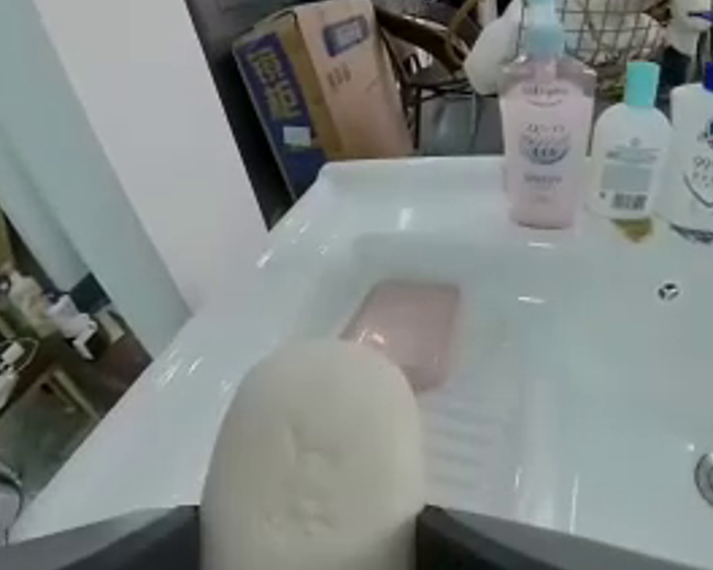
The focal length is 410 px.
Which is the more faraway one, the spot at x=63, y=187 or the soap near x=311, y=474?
The spot at x=63, y=187.
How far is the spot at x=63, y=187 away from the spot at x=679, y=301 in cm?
Approx. 74.4cm.
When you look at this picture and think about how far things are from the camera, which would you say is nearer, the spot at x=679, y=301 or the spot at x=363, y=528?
The spot at x=363, y=528.
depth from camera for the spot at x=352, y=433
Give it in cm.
Approx. 9.4cm.
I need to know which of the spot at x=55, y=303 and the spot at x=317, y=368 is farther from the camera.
The spot at x=55, y=303.
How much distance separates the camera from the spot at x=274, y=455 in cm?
Approx. 9.0cm.
